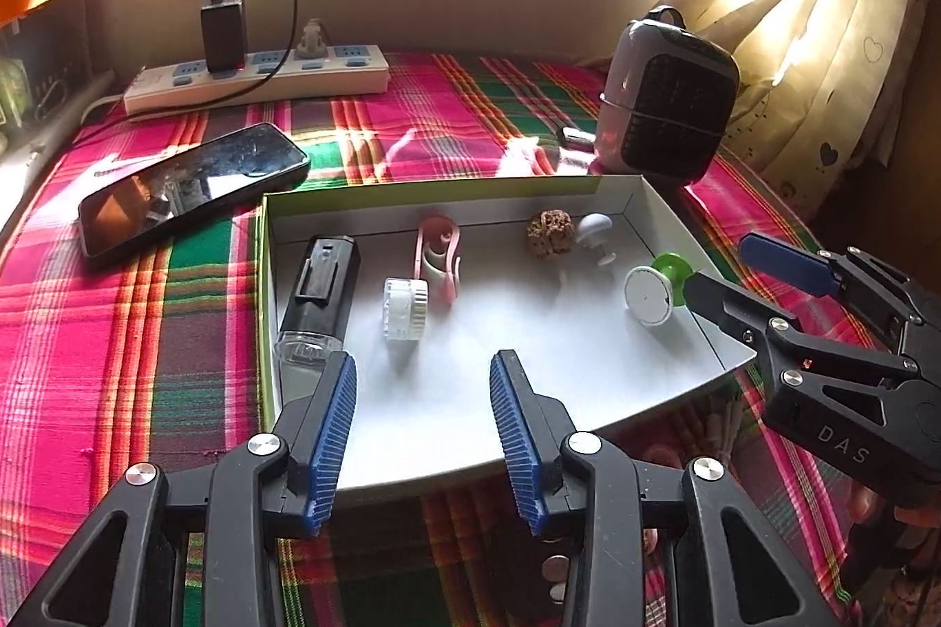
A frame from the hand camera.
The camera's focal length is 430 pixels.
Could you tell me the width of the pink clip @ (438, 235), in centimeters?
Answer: Best guess: 2.2 cm.
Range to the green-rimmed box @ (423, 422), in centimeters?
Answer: I'd say 16.7 cm.
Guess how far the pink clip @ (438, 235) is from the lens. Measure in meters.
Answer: The camera is 0.221 m from the pink clip @ (438, 235).
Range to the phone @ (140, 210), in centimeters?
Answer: Approximately 21.9 cm.
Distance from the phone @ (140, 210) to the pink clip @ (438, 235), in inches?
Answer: 7.2 in
